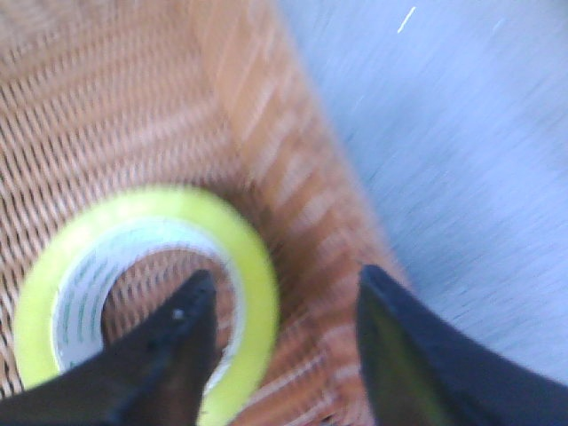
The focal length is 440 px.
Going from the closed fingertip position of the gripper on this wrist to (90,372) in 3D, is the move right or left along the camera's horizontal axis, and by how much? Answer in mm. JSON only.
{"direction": "left", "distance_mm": 28}

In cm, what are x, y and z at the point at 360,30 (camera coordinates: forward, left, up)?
(29.0, -5.0, 10.9)

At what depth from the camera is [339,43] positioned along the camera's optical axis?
0.945 ft

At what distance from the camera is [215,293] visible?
0.104 metres

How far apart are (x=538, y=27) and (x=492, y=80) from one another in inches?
2.03

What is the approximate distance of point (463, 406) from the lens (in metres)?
0.054

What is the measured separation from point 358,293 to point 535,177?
0.695ft

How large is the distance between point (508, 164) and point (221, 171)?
0.175m

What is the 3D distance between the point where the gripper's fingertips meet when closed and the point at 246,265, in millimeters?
74

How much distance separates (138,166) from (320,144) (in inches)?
4.45

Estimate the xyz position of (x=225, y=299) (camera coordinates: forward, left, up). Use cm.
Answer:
(23.6, 3.2, -5.6)

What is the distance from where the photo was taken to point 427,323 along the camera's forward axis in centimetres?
8.3

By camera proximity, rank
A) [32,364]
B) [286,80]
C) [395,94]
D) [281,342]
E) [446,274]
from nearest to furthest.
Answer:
[32,364] < [286,80] < [281,342] < [446,274] < [395,94]

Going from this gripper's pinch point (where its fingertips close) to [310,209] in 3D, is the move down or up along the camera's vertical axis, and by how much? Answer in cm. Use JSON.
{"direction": "up", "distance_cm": 2.6}

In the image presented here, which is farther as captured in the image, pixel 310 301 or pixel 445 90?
pixel 445 90

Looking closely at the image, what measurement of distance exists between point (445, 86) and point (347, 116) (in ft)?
0.217

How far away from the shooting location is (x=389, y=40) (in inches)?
11.38

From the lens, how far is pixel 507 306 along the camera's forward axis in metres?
0.250

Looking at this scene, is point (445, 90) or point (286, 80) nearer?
point (286, 80)

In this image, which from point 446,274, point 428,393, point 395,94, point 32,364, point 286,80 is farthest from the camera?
point 395,94

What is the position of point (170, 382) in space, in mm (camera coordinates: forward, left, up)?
(70, 18, -29)

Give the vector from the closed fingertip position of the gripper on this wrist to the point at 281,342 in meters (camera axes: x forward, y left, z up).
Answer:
(0.117, 0.001, -0.045)

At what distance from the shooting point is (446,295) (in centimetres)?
25.1

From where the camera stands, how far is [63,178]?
0.814ft

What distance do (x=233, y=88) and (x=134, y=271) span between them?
114 mm

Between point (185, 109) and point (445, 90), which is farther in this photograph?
point (445, 90)

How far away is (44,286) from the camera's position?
0.608 feet
